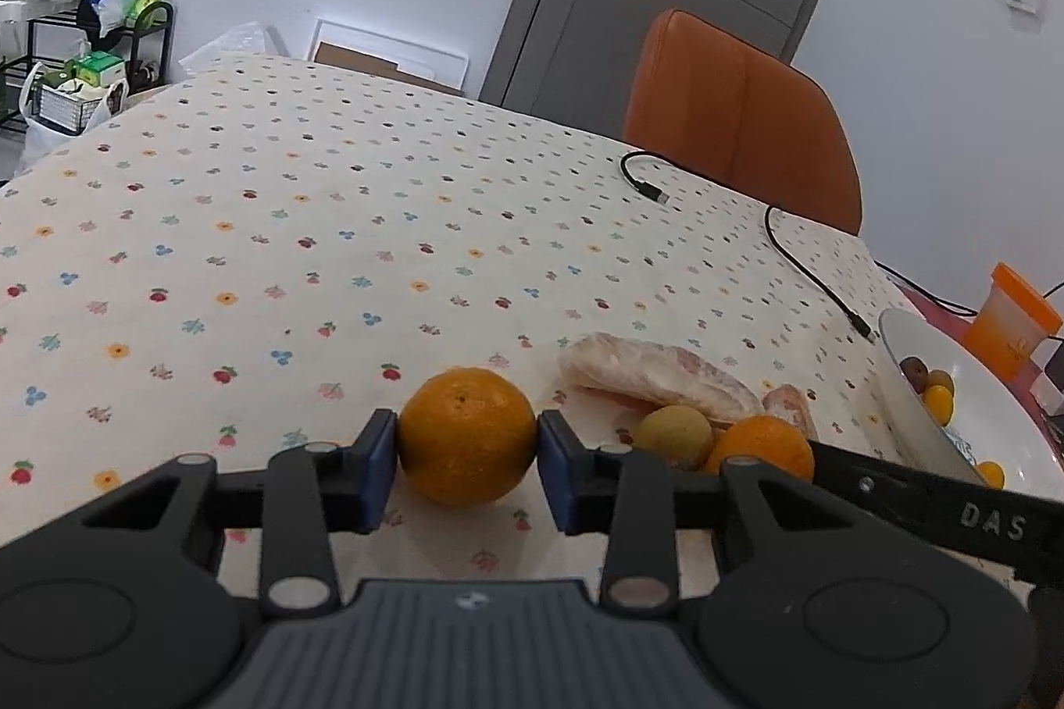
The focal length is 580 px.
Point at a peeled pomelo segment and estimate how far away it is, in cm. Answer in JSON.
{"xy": [656, 378], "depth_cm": 20.9}
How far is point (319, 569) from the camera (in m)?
0.065
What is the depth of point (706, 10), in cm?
149.9
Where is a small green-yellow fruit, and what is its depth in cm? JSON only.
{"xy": [673, 437], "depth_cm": 18.3}
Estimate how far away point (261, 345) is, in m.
0.188
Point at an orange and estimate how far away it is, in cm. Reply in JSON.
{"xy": [466, 434], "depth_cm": 13.5}
